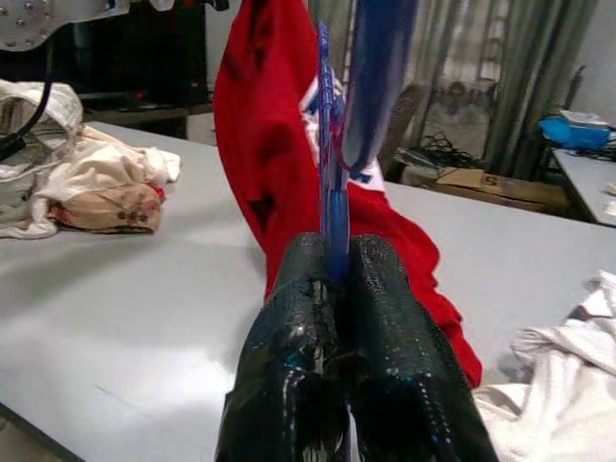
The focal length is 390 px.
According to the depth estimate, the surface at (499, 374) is 32.9 centimeters from the camera.
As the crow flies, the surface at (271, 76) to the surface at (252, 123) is 4.4 centimeters.
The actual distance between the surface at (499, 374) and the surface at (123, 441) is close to 29.1 centimeters.
